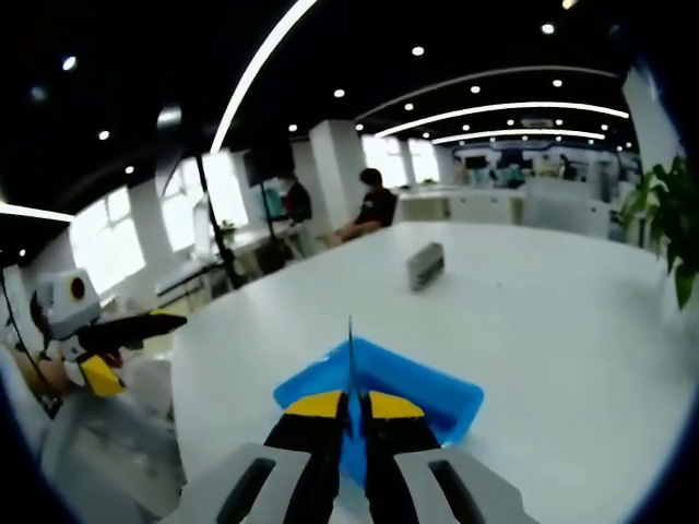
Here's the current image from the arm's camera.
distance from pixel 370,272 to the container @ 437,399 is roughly 44.1 cm
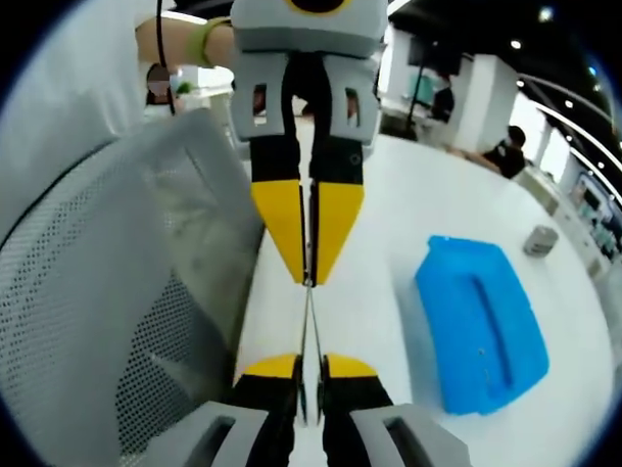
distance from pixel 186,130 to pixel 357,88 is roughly 16.7 cm
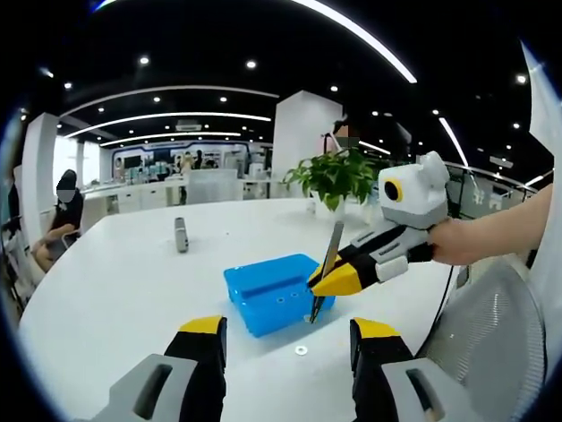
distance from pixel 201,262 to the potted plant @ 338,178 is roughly 57.0 cm
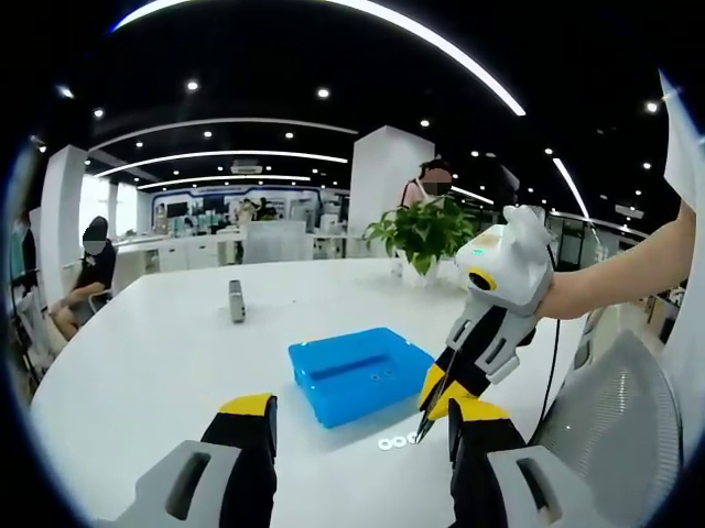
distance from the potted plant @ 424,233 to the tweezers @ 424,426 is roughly 58.1 cm
